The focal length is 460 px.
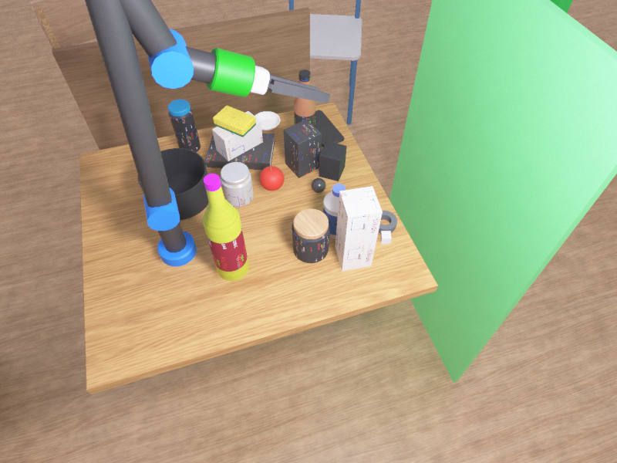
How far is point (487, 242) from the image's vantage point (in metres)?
1.342

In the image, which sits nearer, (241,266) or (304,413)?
(241,266)

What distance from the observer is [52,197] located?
2416mm

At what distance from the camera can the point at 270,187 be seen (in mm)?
1199

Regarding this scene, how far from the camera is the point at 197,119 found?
1.696m

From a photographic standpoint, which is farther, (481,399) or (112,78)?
(481,399)

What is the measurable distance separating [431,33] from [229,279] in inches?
36.83

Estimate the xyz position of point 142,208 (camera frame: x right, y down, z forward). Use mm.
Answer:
(-436, -60, 1198)

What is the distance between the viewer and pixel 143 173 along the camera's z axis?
0.865 m

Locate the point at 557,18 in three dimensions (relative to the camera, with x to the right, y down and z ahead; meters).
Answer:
(0.495, -0.422, 0.906)

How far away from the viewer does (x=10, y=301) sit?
2045 millimetres

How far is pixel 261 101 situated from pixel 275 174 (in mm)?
636

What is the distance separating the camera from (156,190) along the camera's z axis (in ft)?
2.965

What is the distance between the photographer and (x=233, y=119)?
1.215 m

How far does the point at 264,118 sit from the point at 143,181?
608 mm

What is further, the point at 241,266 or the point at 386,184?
the point at 386,184

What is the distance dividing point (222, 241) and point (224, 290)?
0.158 meters

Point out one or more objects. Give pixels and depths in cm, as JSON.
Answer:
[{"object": "box", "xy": [332, 160], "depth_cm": 120.2}, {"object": "ball", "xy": [318, 185], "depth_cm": 120.1}, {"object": "jar", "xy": [237, 184], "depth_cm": 113.0}]
